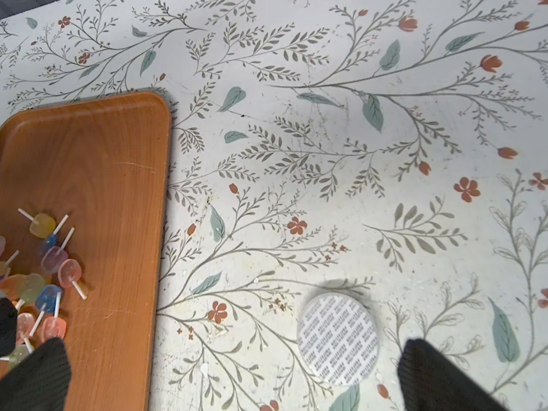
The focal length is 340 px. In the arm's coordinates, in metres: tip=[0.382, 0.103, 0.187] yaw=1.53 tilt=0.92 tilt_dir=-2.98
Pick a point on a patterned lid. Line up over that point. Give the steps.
Patterned lid: at (336, 326)
Spot straight below the gripper: (299, 345)
Offset right in the image ≈ 0.027 m
Offset up in the image ≈ 0.011 m
Image right, in the arm's axes = (cos(yaw), sin(yaw)) = (cos(1.53), sin(1.53)) = (0.041, 0.999)
Image up, in the arm's axes = (-sin(yaw), cos(yaw)) = (-0.999, 0.041)
Move = offset right · image right + offset up · image up = 0.027 · (0.041, 0.999) + 0.011 · (-0.999, 0.041) = (-0.010, 0.027) m
New position = tip + move = (0.382, 0.103) + (-0.010, 0.027) = (0.372, 0.130) m
Distance to move = √((-0.010)² + 0.027²) = 0.029 m
Lined up before moving (within 0.02 m)? 0.029 ≥ 0.02, so no
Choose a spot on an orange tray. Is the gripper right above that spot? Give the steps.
Orange tray: at (78, 159)
Spot straight below the gripper: (299, 345)
Offset right in the image ≈ -0.217 m
Offset up in the image ≈ 0.158 m
Image right, in the arm's axes = (cos(yaw), sin(yaw)) = (cos(1.53), sin(1.53)) = (0.041, 0.999)
Image up, in the arm's axes = (-sin(yaw), cos(yaw)) = (-0.999, 0.041)
Move = offset right · image right + offset up · image up = -0.217 · (0.041, 0.999) + 0.158 · (-0.999, 0.041) = (-0.167, -0.210) m
New position = tip + move = (0.382, 0.103) + (-0.167, -0.210) = (0.215, -0.107) m
Distance to move = √((-0.167)² + (-0.210)²) = 0.268 m
Lined up (within 0.02 m)? 0.268 ≥ 0.02, so no
